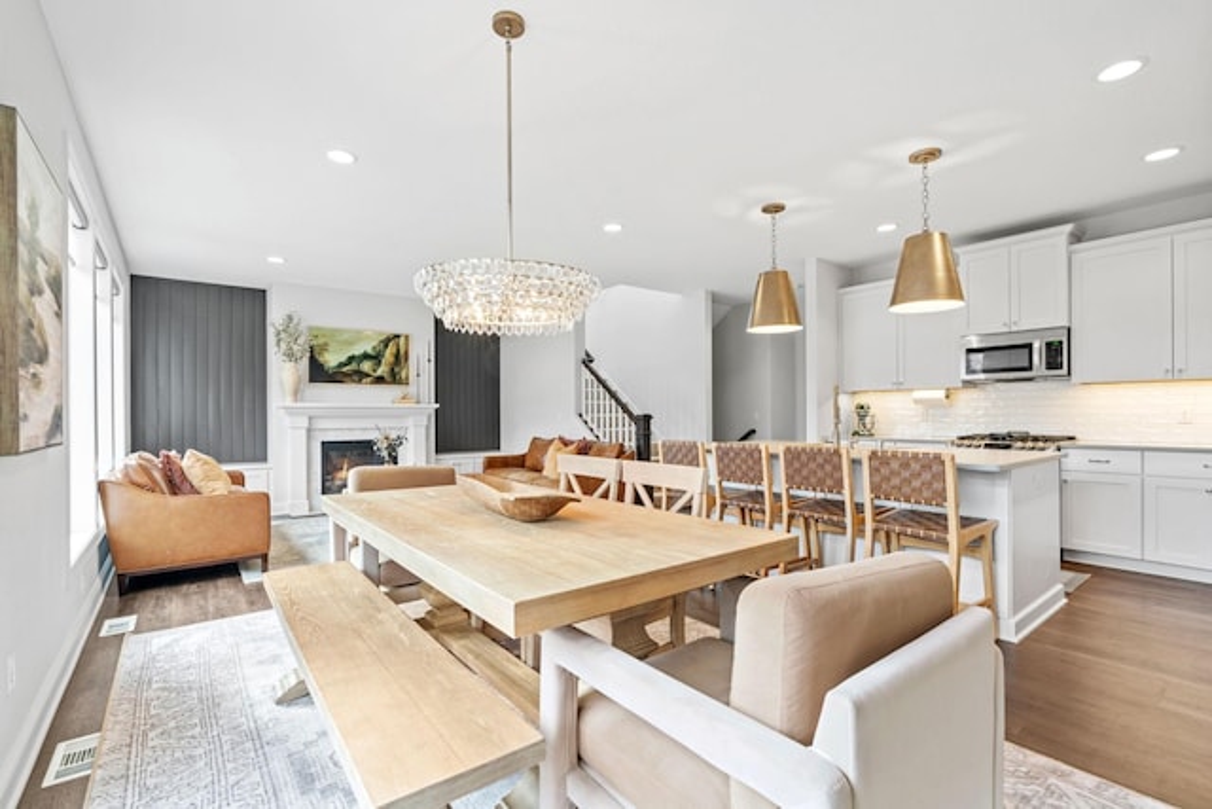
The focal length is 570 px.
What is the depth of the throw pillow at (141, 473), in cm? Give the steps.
Endpoints: (118, 469), (171, 490)
Real span ≈ 37.8 cm
Span in the image = √((171 − 118)² + (490 − 469)²) = 57 px
Depth = focal length × real span / span in the image = 570 × 37.8 / 57 = 378.0 cm
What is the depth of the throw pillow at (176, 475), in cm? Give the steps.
Endpoints: (163, 450), (185, 495)
Real span ≈ 35.4 cm
Span in the image = √((185 − 163)² + (495 − 450)²) = 50 px
Depth = focal length × real span / span in the image = 570 × 35.4 / 50 = 403.6 cm
